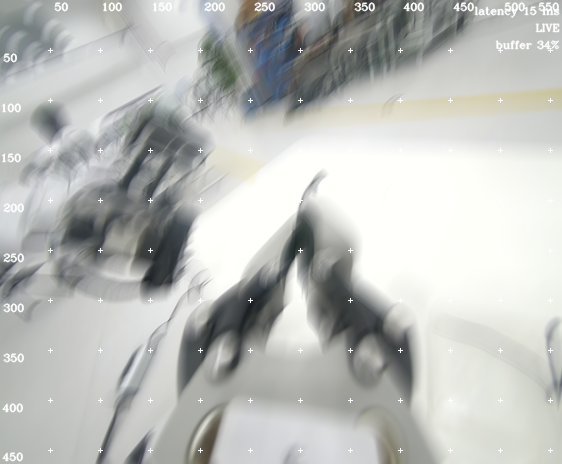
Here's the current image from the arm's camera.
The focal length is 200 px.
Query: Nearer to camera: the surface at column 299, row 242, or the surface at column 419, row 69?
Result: the surface at column 299, row 242
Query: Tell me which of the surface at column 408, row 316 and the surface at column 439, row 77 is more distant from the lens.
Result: the surface at column 439, row 77
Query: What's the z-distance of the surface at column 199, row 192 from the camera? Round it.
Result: around 2.9 m
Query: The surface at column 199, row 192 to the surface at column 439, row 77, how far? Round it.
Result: around 3.5 m
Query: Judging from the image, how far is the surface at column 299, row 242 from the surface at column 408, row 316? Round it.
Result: around 0.2 m
